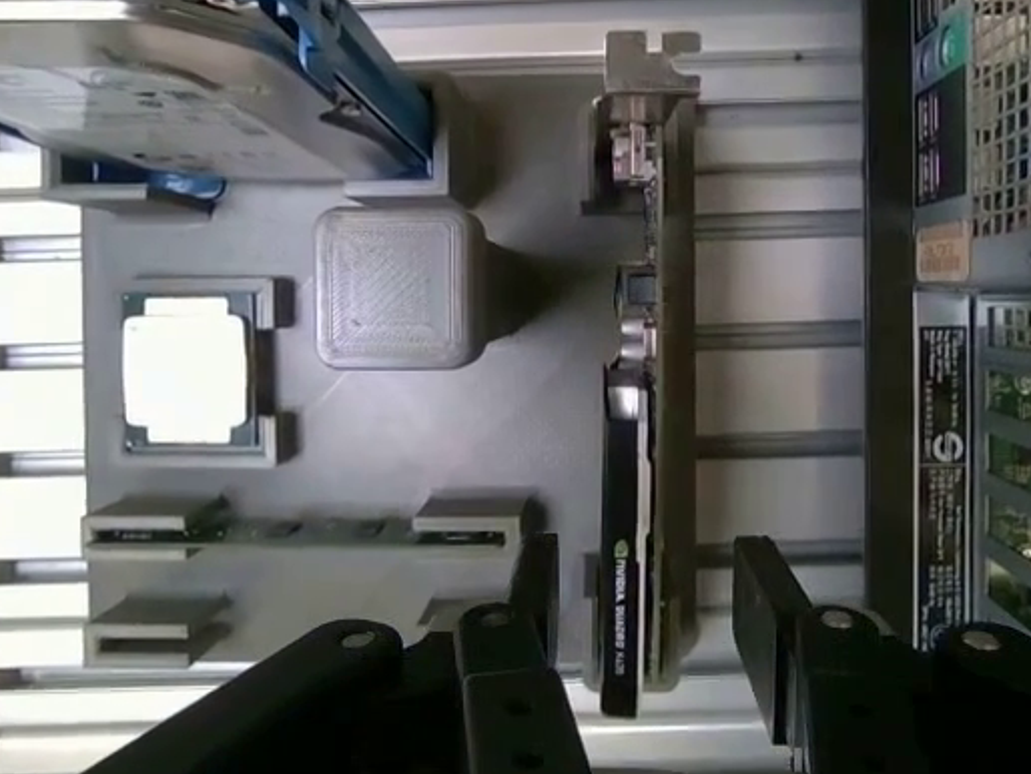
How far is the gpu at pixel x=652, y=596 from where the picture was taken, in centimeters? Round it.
It's about 21 centimeters away.
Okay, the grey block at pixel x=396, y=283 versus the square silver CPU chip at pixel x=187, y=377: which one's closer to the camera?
That's the grey block.
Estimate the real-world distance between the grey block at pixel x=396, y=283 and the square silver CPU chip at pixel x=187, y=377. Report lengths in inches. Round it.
approx 6 inches
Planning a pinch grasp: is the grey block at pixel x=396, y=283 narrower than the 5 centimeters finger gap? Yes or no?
yes
